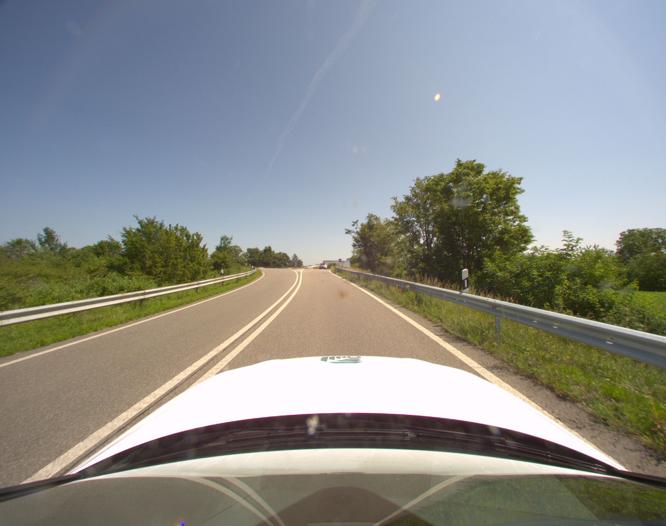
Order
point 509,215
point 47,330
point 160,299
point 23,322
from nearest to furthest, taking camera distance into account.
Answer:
1. point 23,322
2. point 47,330
3. point 160,299
4. point 509,215

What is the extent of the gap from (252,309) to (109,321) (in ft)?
12.5

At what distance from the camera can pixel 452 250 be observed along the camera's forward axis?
569 inches

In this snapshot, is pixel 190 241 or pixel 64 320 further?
pixel 190 241

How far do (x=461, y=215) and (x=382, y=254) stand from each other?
19.3 metres

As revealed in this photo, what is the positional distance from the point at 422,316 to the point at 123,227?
21.3m

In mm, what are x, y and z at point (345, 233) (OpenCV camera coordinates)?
(1121, -4126, 36910)

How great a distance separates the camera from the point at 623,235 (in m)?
61.2

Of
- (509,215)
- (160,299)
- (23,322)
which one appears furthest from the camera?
(509,215)

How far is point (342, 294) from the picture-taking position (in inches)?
480

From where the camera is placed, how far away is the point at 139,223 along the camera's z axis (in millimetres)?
18728

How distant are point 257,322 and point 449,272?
12981 mm

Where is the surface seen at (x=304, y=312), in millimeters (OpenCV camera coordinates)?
(-1028, 1583, 7825)

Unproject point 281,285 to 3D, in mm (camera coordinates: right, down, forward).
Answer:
(-4114, 1720, 18378)

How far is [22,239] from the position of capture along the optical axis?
64363 millimetres

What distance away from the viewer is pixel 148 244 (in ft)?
59.4

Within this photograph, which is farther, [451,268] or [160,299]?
[451,268]

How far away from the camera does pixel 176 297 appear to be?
476 inches

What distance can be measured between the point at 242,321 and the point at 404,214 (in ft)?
51.2

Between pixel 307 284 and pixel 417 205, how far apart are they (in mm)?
11242

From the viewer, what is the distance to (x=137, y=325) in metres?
6.94

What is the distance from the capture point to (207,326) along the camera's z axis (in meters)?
6.46

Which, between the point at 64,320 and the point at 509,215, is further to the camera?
the point at 509,215
